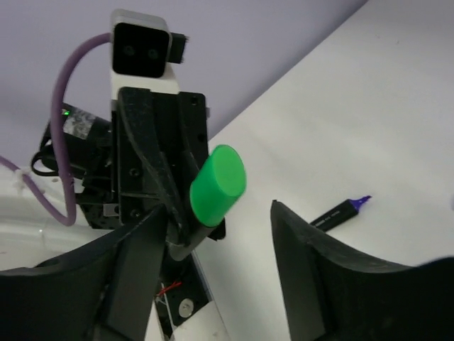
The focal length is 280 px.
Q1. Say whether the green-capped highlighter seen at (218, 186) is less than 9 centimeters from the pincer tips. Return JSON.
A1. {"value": true}

